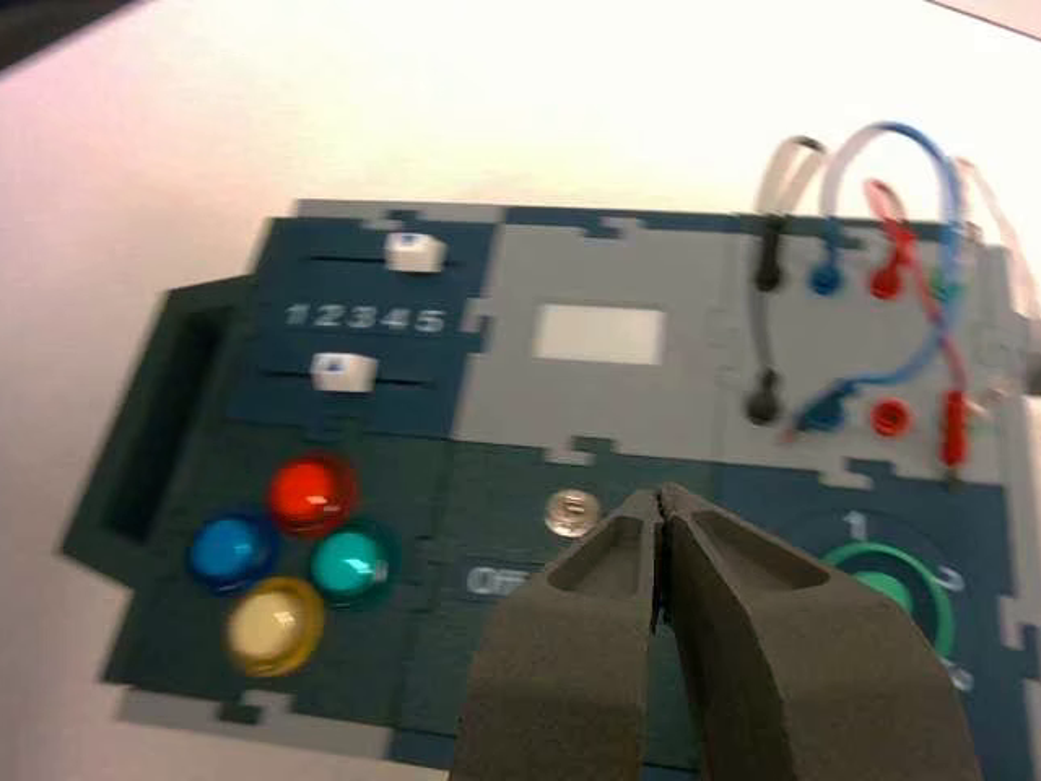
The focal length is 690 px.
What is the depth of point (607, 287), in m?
0.284
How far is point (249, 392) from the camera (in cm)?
28.1
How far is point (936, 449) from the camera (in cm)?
24.3
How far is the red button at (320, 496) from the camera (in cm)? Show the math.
Real size ≈ 3.0 cm
Opposite edges: (269, 496), (353, 496)
Size in the image = 353 - 269 = 84 px
Depth = focal length * real size / size in the image = 690 * 3.0 / 84 = 24.6 cm
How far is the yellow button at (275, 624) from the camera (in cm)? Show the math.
Real size ≈ 3.2 cm
Opposite edges: (275, 578), (275, 674)
Size in the image = 674 - 578 = 96 px
Depth = focal length * real size / size in the image = 690 * 3.2 / 96 = 23.0 cm
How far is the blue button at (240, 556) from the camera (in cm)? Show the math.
Real size ≈ 2.9 cm
Opposite edges: (194, 541), (271, 567)
Size in the image = sqrt((271 - 194)^2 + (567 - 541)^2) = 81 px
Depth = focal length * real size / size in the image = 690 * 2.9 / 81 = 24.7 cm
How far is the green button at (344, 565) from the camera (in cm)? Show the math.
Real size ≈ 2.5 cm
Opposite edges: (316, 585), (378, 543)
Size in the image = sqrt((378 - 316)^2 + (585 - 543)^2) = 75 px
Depth = focal length * real size / size in the image = 690 * 2.5 / 75 = 23.0 cm
